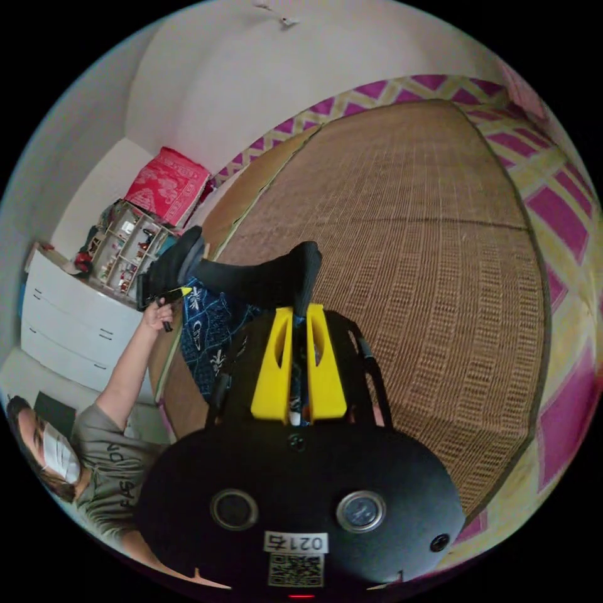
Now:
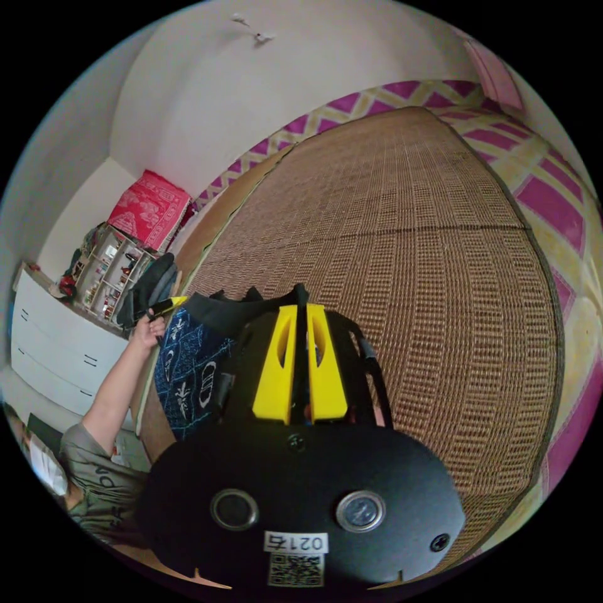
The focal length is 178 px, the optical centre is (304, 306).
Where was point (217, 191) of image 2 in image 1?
[237, 168]
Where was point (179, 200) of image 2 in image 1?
[198, 176]
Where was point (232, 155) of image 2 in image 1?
[255, 133]
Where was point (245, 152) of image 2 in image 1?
[269, 130]
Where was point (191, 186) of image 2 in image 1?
[210, 163]
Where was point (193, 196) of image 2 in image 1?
[212, 172]
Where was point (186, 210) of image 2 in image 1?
[205, 186]
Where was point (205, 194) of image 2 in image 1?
[225, 171]
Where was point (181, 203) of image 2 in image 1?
[200, 179]
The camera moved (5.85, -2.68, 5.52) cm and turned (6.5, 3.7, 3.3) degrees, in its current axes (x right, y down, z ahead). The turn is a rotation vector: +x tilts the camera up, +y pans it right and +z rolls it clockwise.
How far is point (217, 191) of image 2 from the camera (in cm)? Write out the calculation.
In image 1: (237, 168)
Lens distortion: too large to triangulate
Estimated depth ≈ 195.4 cm
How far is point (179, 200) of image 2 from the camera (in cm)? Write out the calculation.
In image 1: (198, 176)
Lens distortion: too large to triangulate
Estimated depth ≈ 213.3 cm
